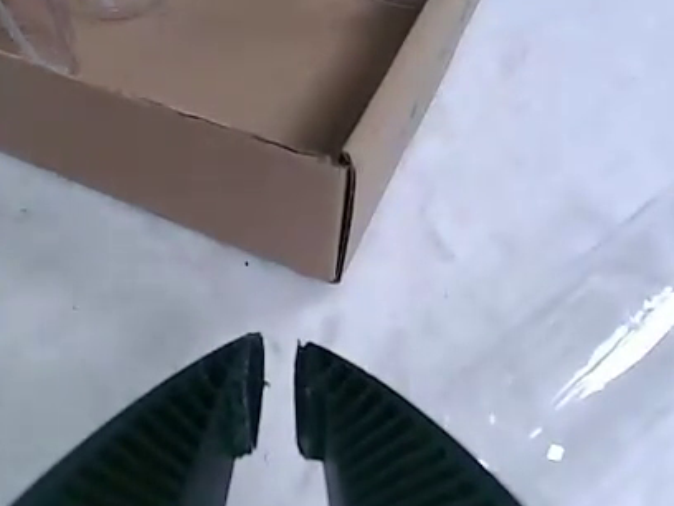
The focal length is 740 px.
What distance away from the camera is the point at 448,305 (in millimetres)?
205

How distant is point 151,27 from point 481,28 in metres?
0.114

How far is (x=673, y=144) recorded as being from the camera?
242 mm

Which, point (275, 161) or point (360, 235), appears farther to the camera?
point (360, 235)

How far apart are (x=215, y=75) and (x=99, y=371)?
0.351 feet

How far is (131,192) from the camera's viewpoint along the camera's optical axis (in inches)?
8.11

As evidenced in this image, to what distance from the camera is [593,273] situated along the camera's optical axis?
214 millimetres

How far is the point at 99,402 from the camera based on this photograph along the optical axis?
18.2 cm

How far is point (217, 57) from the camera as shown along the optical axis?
0.812 feet

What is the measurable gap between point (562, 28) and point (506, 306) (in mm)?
116

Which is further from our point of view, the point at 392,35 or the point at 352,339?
the point at 392,35

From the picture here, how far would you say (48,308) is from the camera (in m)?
0.194

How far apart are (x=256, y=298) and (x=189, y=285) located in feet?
0.062

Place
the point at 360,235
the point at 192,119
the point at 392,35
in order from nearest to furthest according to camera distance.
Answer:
1. the point at 192,119
2. the point at 360,235
3. the point at 392,35

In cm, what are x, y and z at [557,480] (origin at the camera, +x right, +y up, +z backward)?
(5.3, -5.5, -18.2)

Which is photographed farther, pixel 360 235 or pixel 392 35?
pixel 392 35

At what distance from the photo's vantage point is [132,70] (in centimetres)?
24.1

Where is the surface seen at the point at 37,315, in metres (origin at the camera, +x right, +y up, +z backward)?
(-0.078, -0.016, -0.192)

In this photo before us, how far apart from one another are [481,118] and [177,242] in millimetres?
105

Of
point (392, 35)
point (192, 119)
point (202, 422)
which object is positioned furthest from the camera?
point (392, 35)

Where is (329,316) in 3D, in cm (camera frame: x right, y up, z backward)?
(-0.2, -1.7, -20.0)

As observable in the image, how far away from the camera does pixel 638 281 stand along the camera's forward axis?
213 mm

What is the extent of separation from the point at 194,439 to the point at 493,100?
17.5 cm
